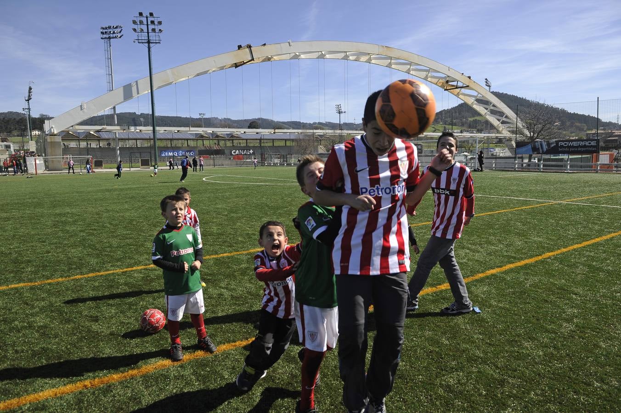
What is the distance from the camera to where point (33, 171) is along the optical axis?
137 feet

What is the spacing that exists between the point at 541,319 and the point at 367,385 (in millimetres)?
2687

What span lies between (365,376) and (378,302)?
1.74ft

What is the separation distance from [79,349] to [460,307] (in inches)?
150

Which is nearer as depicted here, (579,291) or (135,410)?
(135,410)

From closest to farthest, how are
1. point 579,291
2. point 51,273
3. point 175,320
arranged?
point 175,320 < point 579,291 < point 51,273

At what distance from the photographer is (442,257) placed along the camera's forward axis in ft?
14.1

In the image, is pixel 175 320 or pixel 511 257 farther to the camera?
pixel 511 257

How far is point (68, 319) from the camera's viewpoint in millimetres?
4336

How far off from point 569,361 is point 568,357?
0.25 feet

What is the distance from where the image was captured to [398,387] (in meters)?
3.02

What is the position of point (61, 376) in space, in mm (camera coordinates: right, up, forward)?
(-1979, -1354, 3195)

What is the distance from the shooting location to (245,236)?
28.1ft

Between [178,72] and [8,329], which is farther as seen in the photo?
[178,72]

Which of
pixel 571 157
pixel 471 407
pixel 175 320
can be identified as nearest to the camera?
pixel 471 407

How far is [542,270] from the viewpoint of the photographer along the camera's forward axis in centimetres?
589

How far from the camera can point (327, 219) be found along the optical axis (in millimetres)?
2514

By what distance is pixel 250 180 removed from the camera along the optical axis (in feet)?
81.8

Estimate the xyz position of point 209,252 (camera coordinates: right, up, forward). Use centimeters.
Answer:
(-181, -82, 721)

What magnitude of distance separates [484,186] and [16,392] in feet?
64.7

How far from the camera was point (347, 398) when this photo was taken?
7.77ft

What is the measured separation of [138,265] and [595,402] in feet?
19.7

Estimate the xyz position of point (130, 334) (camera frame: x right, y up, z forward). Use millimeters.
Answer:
(-1784, -1271, 3975)
